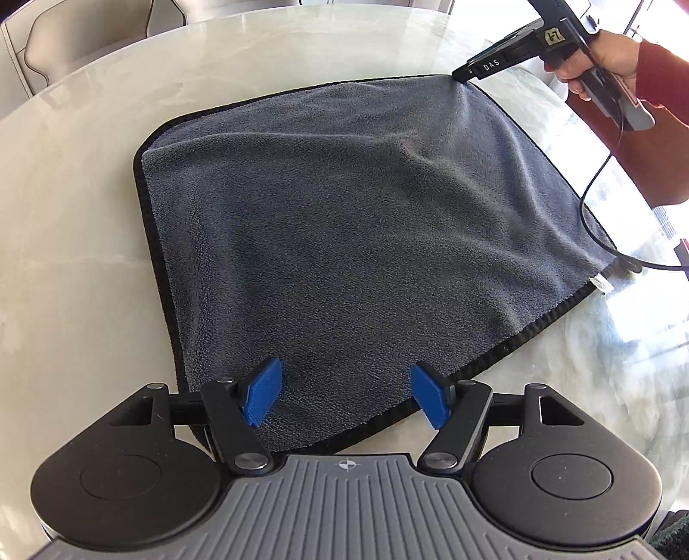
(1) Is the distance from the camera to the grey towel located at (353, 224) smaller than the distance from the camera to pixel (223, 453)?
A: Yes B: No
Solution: B: No
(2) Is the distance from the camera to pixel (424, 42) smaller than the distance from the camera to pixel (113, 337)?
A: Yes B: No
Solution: B: No
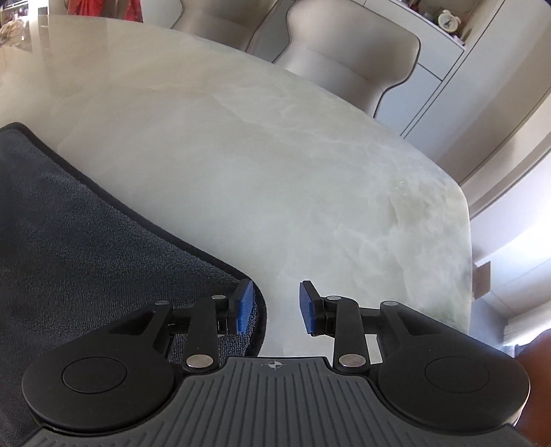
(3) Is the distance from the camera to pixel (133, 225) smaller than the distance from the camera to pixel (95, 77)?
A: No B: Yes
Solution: B: Yes
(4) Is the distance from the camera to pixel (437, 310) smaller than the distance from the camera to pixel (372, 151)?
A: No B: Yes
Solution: B: Yes
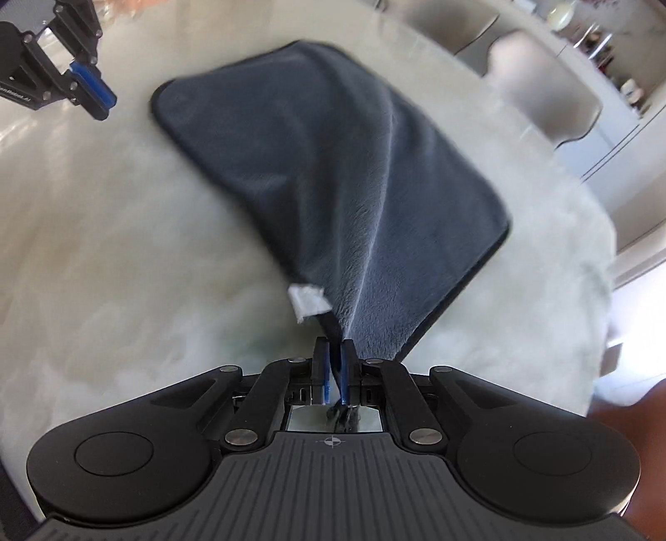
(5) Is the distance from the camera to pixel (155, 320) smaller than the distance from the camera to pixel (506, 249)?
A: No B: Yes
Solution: B: Yes
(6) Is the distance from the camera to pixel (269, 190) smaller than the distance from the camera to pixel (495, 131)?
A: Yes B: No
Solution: A: Yes
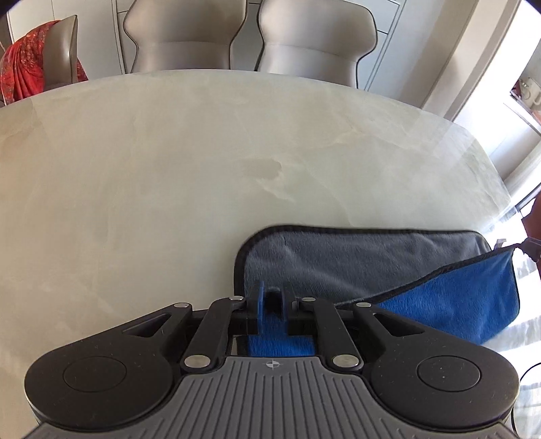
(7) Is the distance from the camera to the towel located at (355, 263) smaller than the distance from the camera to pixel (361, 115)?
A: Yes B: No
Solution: A: Yes
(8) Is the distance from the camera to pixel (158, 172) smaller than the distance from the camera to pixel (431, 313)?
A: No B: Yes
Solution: A: No
